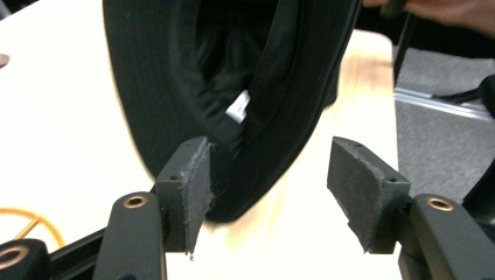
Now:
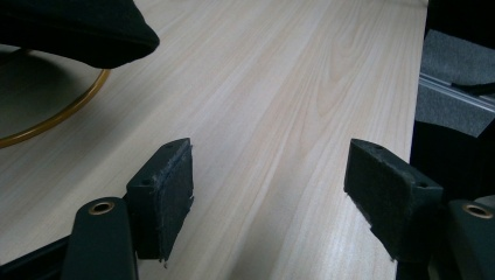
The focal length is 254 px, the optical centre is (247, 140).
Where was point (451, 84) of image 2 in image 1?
[431, 96]
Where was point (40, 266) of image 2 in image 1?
on the gripper
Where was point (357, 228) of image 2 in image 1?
out of view
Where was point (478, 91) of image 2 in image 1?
[459, 99]
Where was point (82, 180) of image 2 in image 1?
out of view
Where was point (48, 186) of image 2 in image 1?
out of view
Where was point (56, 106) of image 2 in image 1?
out of view
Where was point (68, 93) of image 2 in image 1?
out of view
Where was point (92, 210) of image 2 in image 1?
on the gripper
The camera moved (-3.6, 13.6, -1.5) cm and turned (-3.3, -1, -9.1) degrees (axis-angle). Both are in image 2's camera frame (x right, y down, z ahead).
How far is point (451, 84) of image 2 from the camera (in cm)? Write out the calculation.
In image 1: (431, 96)
Lens distortion: small
With the camera's turn undone = (431, 96) rotated by (3.3, 1, 9.1) degrees = (445, 111)
Parallax in y = 111 − 84 = 27 px
Pixels from centre = 111 − 140 = -29 px
Depth = (focal length × move down − pixels from centre × move ahead) ÷ parallax = (254 × 13.6 − (-29) × (-1.5)) ÷ 27 = (3454.4 − 43.5) ÷ 27 = 3410.9 ÷ 27 = 126.3 cm
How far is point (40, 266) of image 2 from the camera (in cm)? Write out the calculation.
In image 1: it moves with the camera, so can't triangulate
Depth ≈ 5.9 cm
